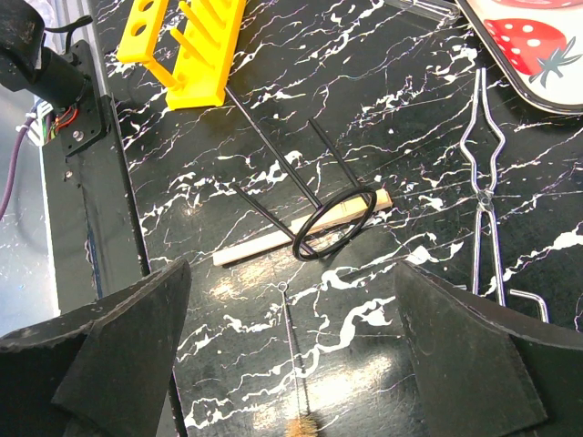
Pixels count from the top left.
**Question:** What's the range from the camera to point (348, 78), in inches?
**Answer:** Around 15 inches.

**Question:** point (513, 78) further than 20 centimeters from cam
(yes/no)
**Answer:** Yes.

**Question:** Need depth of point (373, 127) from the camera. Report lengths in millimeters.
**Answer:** Around 344 millimeters.

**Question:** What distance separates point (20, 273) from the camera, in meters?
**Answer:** Around 0.45 meters.

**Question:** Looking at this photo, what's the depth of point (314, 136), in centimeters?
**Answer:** Around 36 centimeters.

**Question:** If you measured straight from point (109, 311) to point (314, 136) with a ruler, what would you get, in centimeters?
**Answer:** Around 30 centimeters.

